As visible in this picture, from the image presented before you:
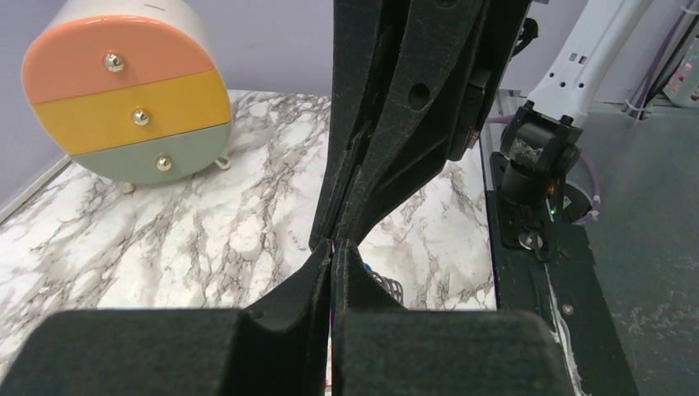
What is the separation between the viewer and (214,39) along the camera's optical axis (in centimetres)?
75.9

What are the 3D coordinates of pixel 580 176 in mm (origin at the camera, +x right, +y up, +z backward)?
(363, 41, -565)

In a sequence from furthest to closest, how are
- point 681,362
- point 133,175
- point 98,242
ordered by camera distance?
1. point 133,175
2. point 98,242
3. point 681,362

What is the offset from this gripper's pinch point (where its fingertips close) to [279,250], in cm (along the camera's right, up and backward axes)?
(-9.1, -4.6, -33.2)

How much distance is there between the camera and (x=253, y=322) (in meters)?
0.037

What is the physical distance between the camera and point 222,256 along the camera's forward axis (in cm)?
47.7

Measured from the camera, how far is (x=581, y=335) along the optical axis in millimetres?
387

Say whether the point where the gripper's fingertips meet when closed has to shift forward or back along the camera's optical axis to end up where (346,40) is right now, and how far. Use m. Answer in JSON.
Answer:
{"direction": "back", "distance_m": 0.021}

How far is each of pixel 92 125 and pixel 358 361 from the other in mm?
562

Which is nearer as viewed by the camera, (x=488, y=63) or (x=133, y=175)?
(x=488, y=63)

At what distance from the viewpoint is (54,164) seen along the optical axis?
62.2 cm

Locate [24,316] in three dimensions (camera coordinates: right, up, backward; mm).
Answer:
(-392, -136, -422)

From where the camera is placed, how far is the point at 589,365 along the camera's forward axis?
36.7cm

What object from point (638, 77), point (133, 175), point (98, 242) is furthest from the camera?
point (638, 77)

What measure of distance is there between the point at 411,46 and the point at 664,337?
459 millimetres

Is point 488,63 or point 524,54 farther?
point 524,54

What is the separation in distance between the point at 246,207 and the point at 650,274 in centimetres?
54.5

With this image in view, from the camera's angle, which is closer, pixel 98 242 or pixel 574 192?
pixel 98 242

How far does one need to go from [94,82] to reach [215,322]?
52.4 centimetres

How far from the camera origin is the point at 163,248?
488 millimetres

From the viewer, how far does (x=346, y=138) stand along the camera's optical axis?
0.462 ft

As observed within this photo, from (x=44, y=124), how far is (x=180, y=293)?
0.904 ft

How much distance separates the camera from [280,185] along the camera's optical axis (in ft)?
1.870

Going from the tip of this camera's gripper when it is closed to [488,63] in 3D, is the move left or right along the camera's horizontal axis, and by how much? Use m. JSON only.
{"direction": "right", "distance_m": 0.063}

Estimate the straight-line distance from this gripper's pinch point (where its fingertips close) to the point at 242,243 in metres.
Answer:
0.372

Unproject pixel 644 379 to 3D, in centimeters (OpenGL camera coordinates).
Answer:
(29.4, -17.8, -35.6)

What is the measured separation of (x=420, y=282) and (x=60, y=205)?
1.831 ft
